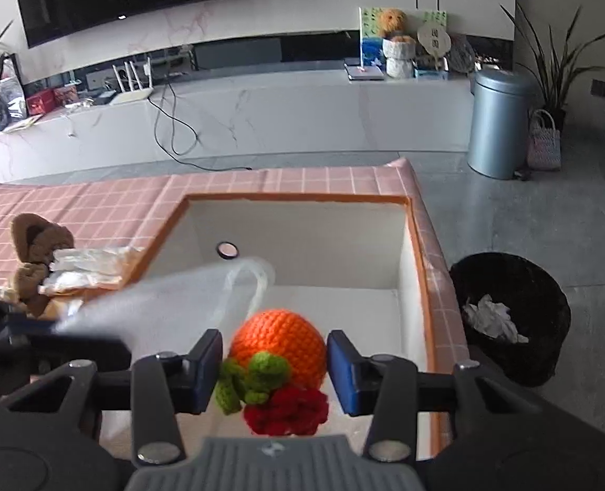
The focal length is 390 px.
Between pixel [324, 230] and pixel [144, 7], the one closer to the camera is pixel [324, 230].
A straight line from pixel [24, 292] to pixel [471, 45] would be 1.85 m long.
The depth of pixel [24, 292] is 0.37 m.
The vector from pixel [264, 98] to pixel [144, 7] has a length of 0.71 m.
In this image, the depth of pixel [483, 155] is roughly 1.39 m.
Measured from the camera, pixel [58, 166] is 1.70 m away.
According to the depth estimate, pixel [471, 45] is 1.51 m from the camera.
